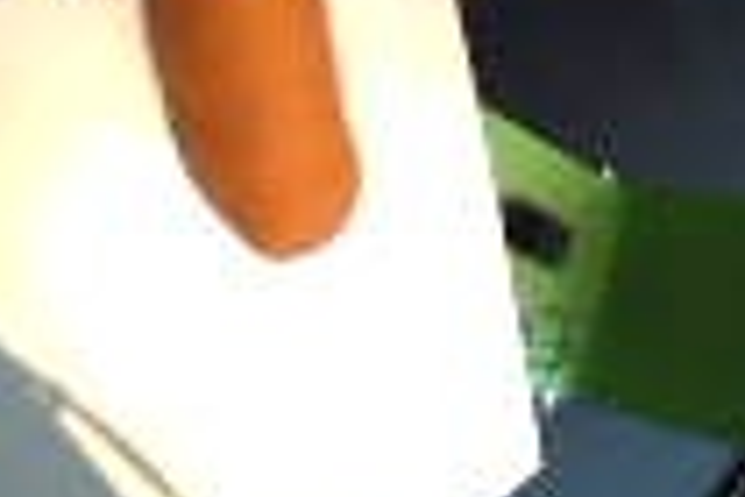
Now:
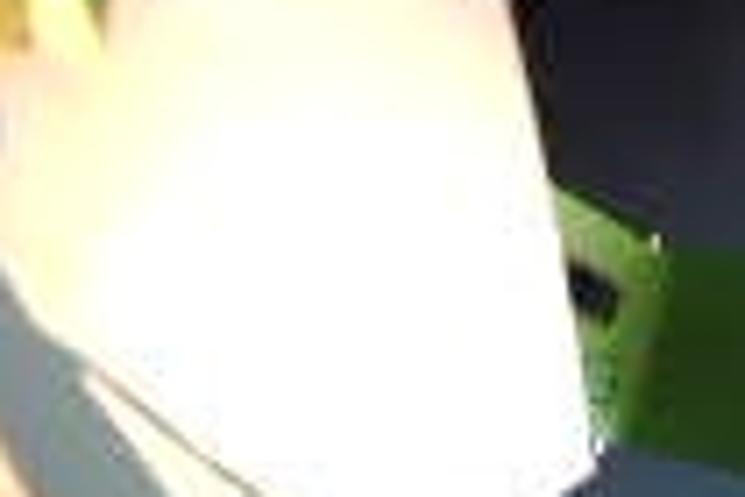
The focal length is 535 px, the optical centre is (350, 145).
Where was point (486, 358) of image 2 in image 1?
[393, 355]
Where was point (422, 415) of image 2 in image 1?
[303, 438]
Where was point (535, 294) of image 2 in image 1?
[463, 263]
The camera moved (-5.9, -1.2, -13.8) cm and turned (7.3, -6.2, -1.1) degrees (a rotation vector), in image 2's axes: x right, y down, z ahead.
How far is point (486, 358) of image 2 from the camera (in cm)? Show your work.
In image 1: (393, 355)
Lens distortion: too large to triangulate
Depth by eye ≈ 43.1 cm
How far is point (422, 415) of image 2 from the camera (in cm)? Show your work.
In image 1: (303, 438)
Lens distortion: too large to triangulate
Depth by eye ≈ 40.1 cm
